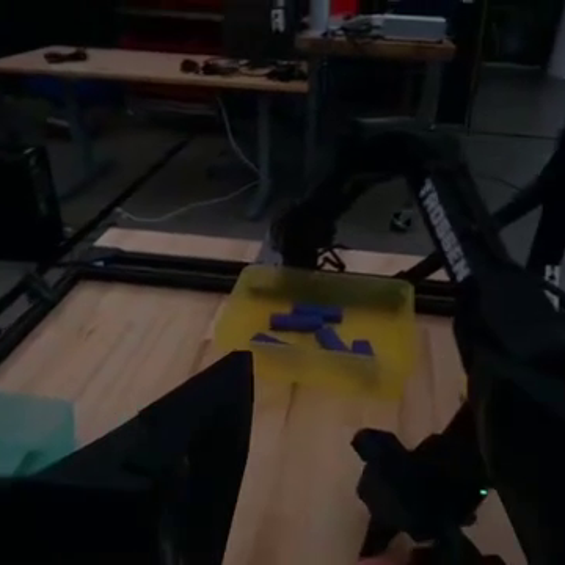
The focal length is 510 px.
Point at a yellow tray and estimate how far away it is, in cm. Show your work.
Pixel: (372, 298)
Edges: (222, 316), (416, 342)
Size in pixels = √((416 - 222)² + (342 - 316)²) = 196 px
Actual size ≈ 27.5 cm
Depth = focal length · actual size / size in pixels = 510 · 27.5 / 196 = 71.6 cm
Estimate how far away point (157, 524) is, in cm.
5.9
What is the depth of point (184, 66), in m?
2.864
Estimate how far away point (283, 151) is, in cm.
314.1
